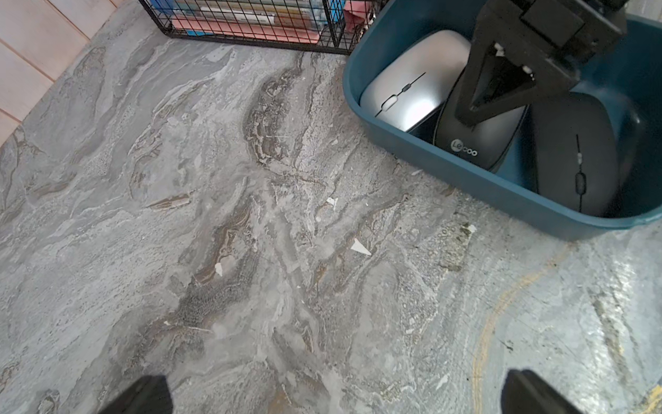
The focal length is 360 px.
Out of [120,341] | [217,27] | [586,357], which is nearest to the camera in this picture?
[586,357]

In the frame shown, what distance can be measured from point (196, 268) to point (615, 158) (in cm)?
35.7

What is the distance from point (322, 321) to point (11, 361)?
29.7 centimetres

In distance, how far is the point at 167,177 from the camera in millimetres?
377

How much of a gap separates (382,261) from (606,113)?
8.40 inches

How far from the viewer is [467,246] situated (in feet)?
0.947

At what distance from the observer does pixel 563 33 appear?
0.602 ft

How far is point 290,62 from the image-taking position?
0.396m

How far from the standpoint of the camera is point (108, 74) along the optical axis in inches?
17.84

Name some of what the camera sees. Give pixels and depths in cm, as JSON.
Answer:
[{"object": "black mouse", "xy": [576, 154], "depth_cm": 26.7}, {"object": "box", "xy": [524, 199], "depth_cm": 23.5}, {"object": "silver mouse", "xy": [414, 89], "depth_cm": 29.3}]

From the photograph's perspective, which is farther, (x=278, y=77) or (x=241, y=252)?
(x=278, y=77)

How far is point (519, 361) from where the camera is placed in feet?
0.839

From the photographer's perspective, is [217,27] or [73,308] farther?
[217,27]

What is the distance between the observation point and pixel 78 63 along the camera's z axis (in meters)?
0.471

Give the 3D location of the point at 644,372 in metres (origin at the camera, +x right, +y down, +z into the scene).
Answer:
(0.207, 0.101, 0.239)

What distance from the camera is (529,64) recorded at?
7.97 inches

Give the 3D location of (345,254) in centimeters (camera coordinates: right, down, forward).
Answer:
(1.2, 3.7, 30.8)

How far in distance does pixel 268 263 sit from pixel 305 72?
0.201m
